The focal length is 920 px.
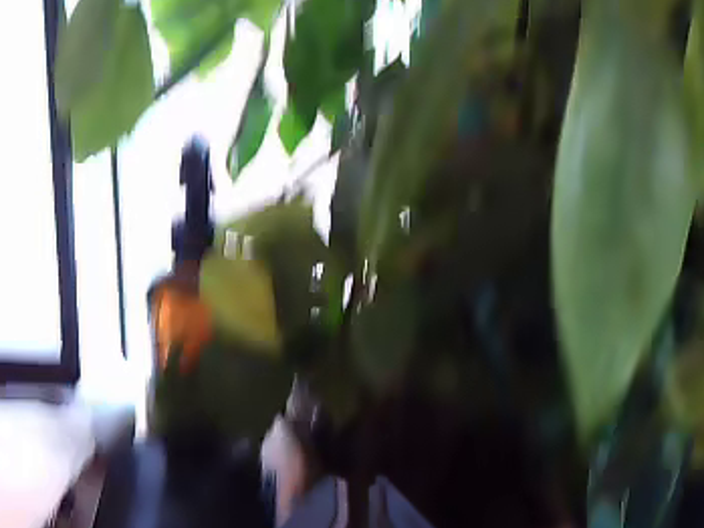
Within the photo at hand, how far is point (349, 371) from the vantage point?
42.8cm

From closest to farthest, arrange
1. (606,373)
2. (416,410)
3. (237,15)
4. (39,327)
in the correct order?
(606,373) < (39,327) < (237,15) < (416,410)

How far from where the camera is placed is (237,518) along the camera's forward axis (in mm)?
480

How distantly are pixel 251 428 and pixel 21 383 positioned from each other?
10.7 centimetres

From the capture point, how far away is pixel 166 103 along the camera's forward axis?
0.507m

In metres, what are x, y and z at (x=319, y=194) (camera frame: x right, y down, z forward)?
(-0.014, -0.031, 0.403)

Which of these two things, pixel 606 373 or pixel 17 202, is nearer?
pixel 606 373

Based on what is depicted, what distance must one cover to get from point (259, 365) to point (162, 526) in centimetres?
11.7

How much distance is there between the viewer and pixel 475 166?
36.5 centimetres

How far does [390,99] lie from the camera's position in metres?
0.372

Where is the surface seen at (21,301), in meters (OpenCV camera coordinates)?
(-0.145, 0.017, 0.402)

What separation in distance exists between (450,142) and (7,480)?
0.272 meters

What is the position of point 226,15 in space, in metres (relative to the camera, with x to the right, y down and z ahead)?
(-0.059, -0.118, 0.439)

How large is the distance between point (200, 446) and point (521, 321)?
213 millimetres

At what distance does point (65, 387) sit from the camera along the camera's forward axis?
42.1 cm

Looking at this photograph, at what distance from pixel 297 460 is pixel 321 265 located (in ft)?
0.715

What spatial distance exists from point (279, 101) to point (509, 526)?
0.855 ft

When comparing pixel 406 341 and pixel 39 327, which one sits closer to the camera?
pixel 406 341

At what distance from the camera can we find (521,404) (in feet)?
1.462

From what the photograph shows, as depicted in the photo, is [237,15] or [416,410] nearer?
[237,15]

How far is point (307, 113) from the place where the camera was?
51.1 centimetres

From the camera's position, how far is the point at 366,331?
370 millimetres

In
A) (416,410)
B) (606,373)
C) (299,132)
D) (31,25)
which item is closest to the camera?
(606,373)
